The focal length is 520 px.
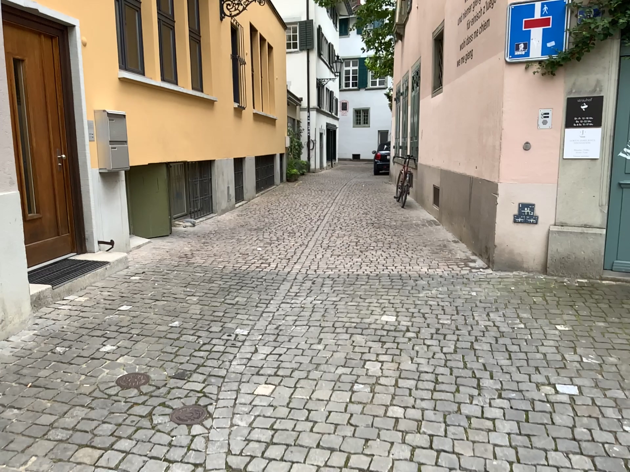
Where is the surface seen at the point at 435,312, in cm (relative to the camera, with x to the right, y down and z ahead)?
(102, 62, 425)

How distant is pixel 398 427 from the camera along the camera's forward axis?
2590mm

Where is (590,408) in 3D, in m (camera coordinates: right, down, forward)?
(1.46, 0.89, 2.72)

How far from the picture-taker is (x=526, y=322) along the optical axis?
3930mm

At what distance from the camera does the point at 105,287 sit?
15.8 feet

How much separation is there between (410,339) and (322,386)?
3.05ft

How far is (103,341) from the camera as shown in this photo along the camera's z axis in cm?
362

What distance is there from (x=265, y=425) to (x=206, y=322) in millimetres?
1600

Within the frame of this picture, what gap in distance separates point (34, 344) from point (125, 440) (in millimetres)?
1415

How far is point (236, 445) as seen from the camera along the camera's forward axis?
248 centimetres

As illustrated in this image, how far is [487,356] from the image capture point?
3.36 metres

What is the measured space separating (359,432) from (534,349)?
1.53m

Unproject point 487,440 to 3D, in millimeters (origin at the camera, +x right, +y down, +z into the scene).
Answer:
(838, 963, 2473)

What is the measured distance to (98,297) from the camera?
4523 millimetres

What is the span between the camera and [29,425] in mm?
2562

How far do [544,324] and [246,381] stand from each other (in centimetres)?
224

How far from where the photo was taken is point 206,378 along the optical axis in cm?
315
